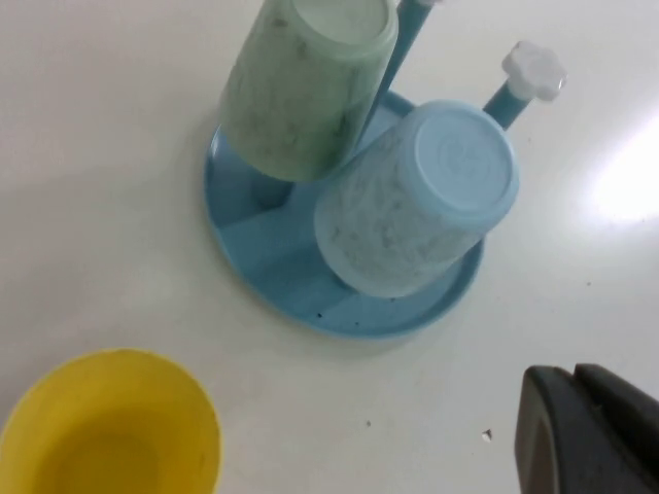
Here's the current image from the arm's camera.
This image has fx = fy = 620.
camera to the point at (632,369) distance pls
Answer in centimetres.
43.9 centimetres
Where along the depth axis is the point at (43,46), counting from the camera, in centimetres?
41.3 centimetres
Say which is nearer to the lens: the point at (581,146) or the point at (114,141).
the point at (114,141)
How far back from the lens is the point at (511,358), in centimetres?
41.3 centimetres
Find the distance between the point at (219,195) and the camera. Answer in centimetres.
39.6 centimetres
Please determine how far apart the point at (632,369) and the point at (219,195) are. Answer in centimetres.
30.9 centimetres
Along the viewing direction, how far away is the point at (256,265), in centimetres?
38.1 centimetres
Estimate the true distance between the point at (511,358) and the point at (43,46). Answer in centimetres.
37.1 centimetres
